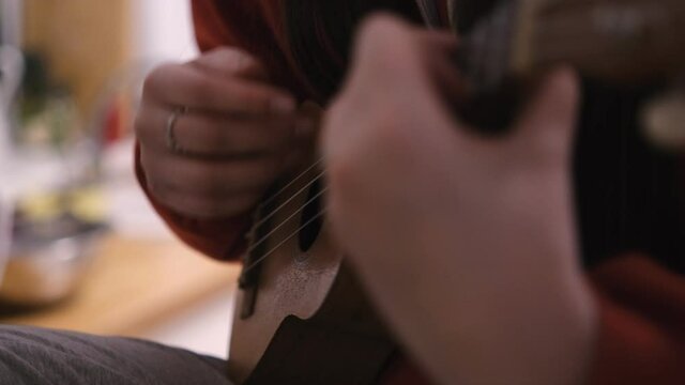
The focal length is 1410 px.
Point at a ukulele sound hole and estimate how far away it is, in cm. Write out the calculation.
Position in the image: (310, 218)
Edge pixels: (305, 251), (317, 181)
Span in pixels = √((317 − 305)² + (251 − 181)²) = 71 px
Real span ≈ 4.2 cm
Distance from the camera = focal length × real span ÷ span in pixels = 1410 × 4.2 ÷ 71 = 83.4 cm
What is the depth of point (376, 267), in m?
0.61
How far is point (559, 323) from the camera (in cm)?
60.0
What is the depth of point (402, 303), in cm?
60.6
